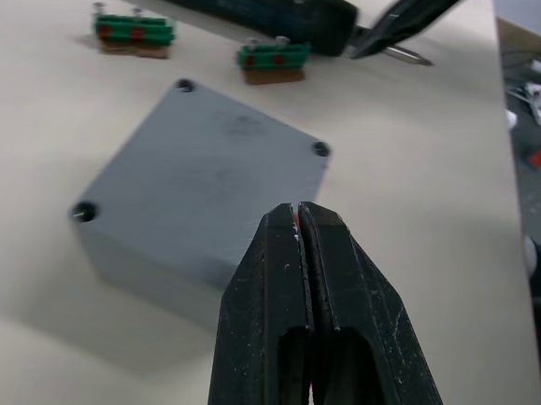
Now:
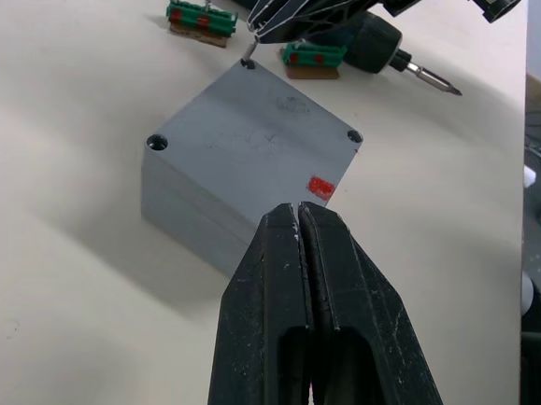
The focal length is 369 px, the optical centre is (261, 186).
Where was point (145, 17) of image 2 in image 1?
[70, 39]
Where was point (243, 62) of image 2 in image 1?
[181, 83]
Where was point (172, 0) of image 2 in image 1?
[97, 15]
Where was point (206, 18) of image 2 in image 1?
[140, 29]
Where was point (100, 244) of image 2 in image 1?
[52, 327]
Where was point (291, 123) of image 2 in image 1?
[245, 149]
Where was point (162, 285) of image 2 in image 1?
[131, 360]
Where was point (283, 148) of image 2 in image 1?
[240, 183]
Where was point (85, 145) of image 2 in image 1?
[18, 209]
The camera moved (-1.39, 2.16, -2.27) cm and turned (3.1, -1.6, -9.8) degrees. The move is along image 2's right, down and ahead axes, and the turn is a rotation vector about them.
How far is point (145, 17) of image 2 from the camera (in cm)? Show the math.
Match in image 1: (70, 39)
Lens distortion: small
Without the rotation = (70, 39) rotated by (-3.1, 1.6, 9.8) degrees = (112, 35)
Parallax in x = 112 − 145 = -33 px
Pixels from centre = 112 − 261 = -149 px
Depth = (focal length × move right − pixels from centre × move ahead) ÷ parallax = (369 × (-1.39) − (-149) × (-2.27)) ÷ (-33) = (-512.91 − 338.23) ÷ (-33) = -851.14 ÷ (-33) = 25.8 cm
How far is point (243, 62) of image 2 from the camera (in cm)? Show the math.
Match in image 1: (181, 83)
Lens distortion: small
Without the rotation = (181, 83) rotated by (-3.1, 1.6, 9.8) degrees = (209, 94)
Parallax in x = 209 − 243 = -34 px
Pixels from centre = 209 − 261 = -52 px
Depth = (focal length × move right − pixels from centre × move ahead) ÷ parallax = (369 × (-1.39) − (-52) × (-2.27)) ÷ (-34) = (-512.91 − 118.04) ÷ (-34) = -630.95 ÷ (-34) = 18.6 cm
